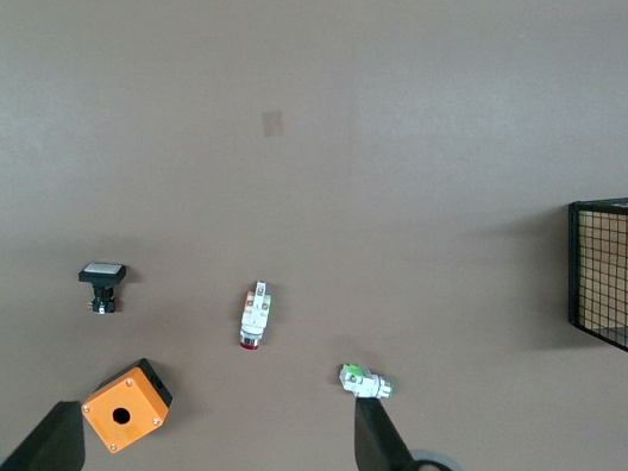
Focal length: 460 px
forward reach from fingertips to the orange box @ x=126, y=408: 14.7 in
lateral correction for the orange box @ x=126, y=408: 5.5 in to the left
